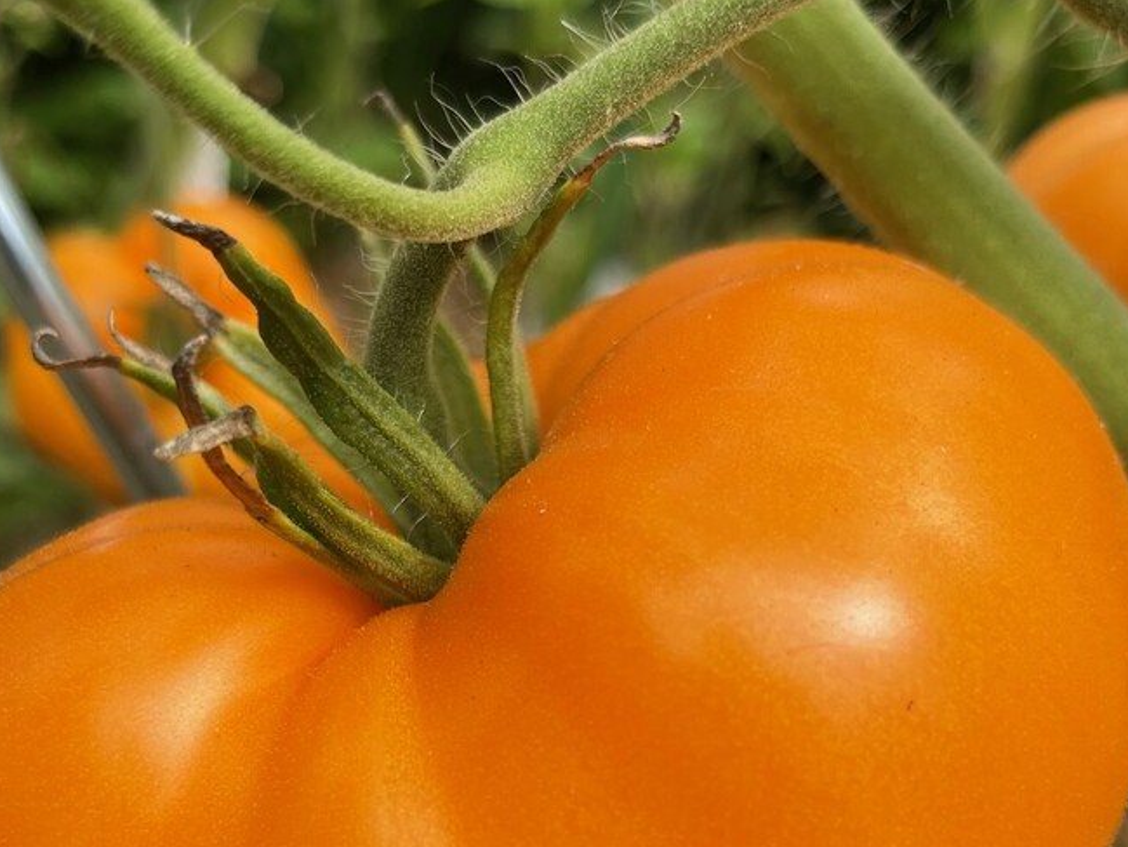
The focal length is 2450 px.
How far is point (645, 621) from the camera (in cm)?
17.7
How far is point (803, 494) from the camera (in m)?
0.178
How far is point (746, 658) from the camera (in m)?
0.174
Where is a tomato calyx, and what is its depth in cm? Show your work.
Position in the image: (348, 407)
Endpoints: (32, 353), (534, 416)
Span in pixels = sqrt((534 - 32)^2 + (416 - 353)^2) = 506 px
True span: about 4.0 cm
Distance = focal length * true span / span in pixels = 2450 * 4.0 / 506 = 19.4 cm
